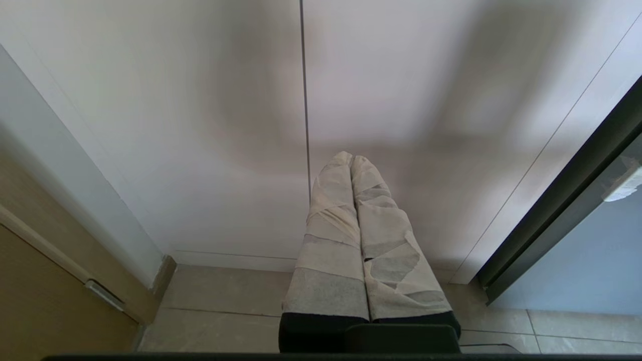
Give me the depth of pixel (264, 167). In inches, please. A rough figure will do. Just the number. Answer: 28
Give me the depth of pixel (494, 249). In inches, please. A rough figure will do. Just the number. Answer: 36
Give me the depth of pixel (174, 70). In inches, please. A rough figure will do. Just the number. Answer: 21
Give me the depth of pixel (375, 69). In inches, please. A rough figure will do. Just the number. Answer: 20
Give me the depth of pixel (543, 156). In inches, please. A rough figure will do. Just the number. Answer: 25
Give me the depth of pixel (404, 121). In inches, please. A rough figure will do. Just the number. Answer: 23
